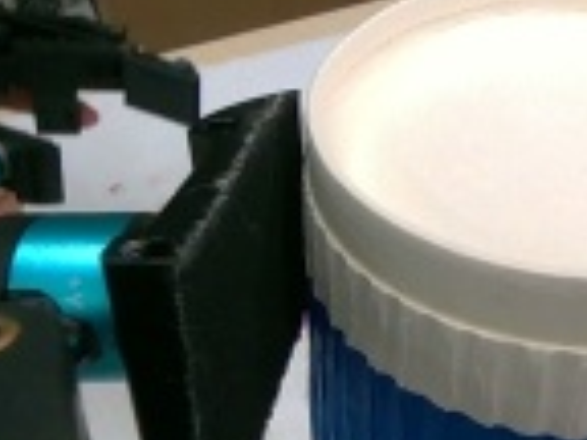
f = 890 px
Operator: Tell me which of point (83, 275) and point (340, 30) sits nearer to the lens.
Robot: point (83, 275)
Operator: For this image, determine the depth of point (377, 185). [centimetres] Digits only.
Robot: 8.6
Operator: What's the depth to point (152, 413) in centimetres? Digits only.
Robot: 8.1
